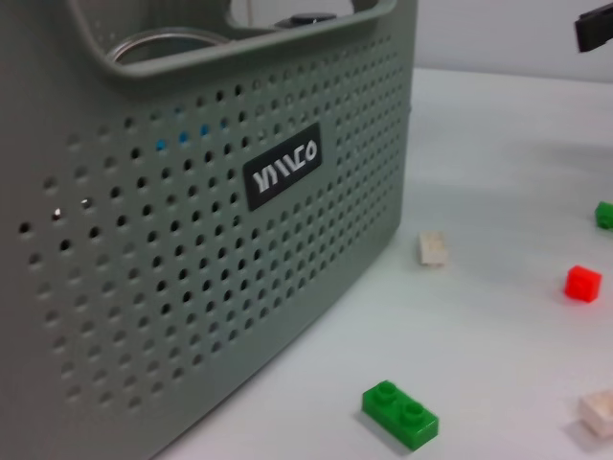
I want to know how far the surface at (486,255) is from the camera. In cm, please. About 39.3cm
what is distance of the surface at (448,241) to the camera
In cm, please. About 41.2cm
Estimate how far from the lens the surface at (240,409) is. In cm, please. About 27.2cm
In this picture, how far from the camera is the surface at (503,292)? In cm, please. About 35.2cm
what depth is the surface at (491,300) at
In cm, please. About 34.5cm
Tell me which of the surface at (446,119) and the surface at (269,388) sits nearer to the lens. The surface at (269,388)
Distance of the surface at (503,292) relative to the surface at (446,119)? In cm, please. About 37.3cm
